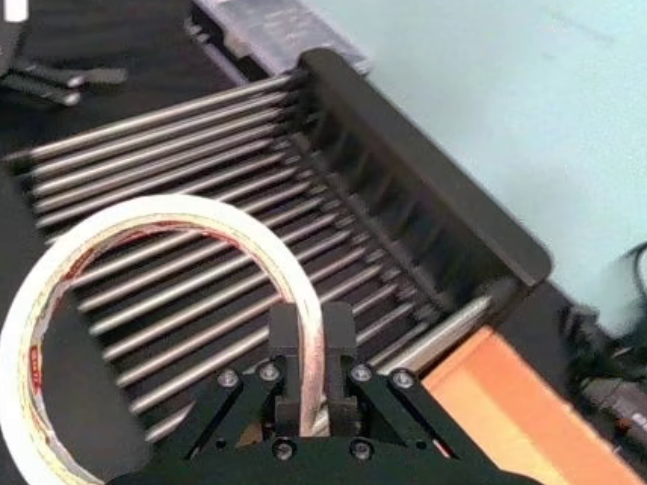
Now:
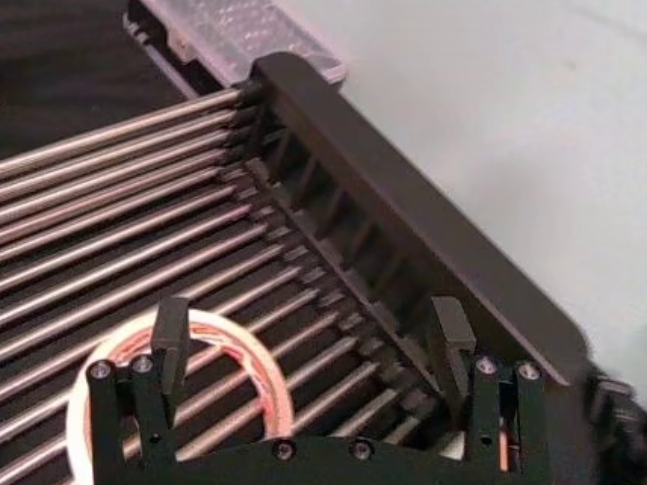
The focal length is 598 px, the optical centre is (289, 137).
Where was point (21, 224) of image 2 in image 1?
[130, 172]
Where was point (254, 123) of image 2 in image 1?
[298, 104]
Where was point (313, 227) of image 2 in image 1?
[345, 185]
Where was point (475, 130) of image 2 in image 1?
[475, 111]
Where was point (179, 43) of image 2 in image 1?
[234, 41]
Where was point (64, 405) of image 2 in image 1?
[165, 302]
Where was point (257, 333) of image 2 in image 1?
[303, 260]
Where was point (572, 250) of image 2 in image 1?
[551, 205]
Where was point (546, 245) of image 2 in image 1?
[532, 203]
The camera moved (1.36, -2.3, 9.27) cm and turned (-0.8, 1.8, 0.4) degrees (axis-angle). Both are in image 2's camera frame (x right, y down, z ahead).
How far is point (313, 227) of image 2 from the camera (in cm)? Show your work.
Match in image 1: (345, 185)
Lens distortion: small
With the camera's turn undone = (345, 185) rotated by (0.8, -1.8, -0.4) degrees = (326, 176)
Parallax in y = 176 - 227 = -51 px
Pixels from centre = 176 - 137 = 39 px
Depth = (focal length * move down - pixels from centre * move ahead) / parallax = (598 * (-2.3) - 39 * 9.27) / (-51) = (-1375.4 - 361.53) / (-51) = -1736.93 / (-51) = 34.1 cm
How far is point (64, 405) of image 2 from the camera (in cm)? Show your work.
Match in image 1: (165, 302)
Lens distortion: small
With the camera's turn undone = (165, 302) rotated by (0.8, -1.8, -0.4) degrees = (147, 295)
Parallax in y = 295 - 405 = -110 px
Pixels from centre = 295 - 137 = 158 px
Depth = (focal length * move down - pixels from centre * move ahead) / parallax = (598 * (-2.3) - 158 * 9.27) / (-110) = (-1375.4 - 1464.66) / (-110) = -2840.06 / (-110) = 25.8 cm
